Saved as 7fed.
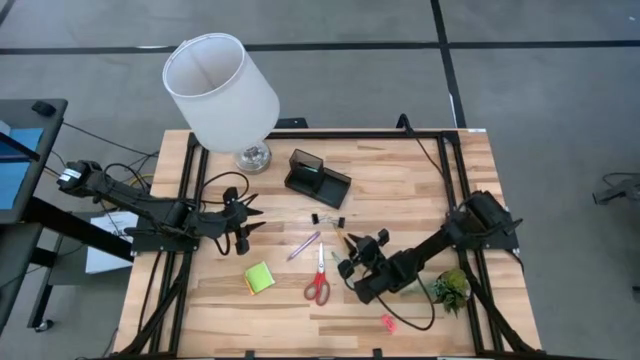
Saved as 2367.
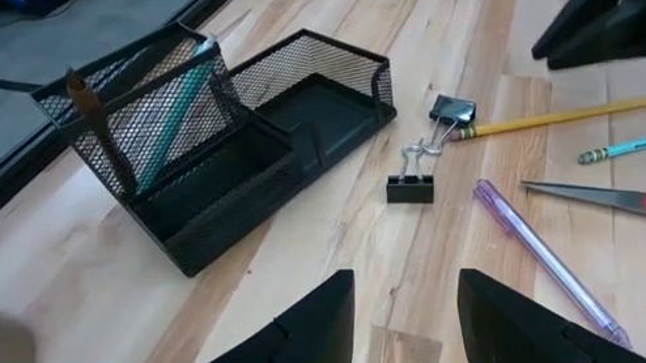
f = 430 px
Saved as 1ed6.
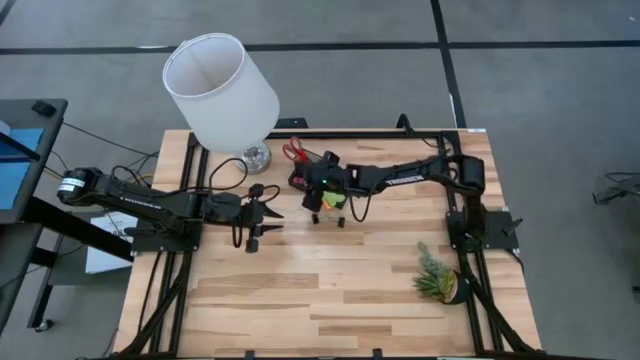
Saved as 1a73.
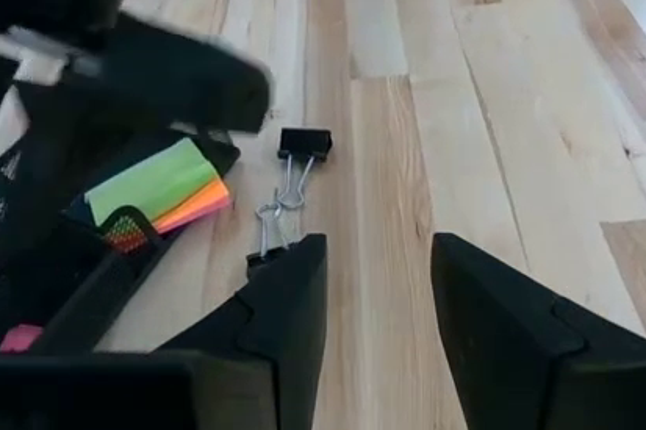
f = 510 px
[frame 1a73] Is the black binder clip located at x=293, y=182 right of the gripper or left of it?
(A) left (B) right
A
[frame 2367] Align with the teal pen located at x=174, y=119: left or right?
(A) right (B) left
B
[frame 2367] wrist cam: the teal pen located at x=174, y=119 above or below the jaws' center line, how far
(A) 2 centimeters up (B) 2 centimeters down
A
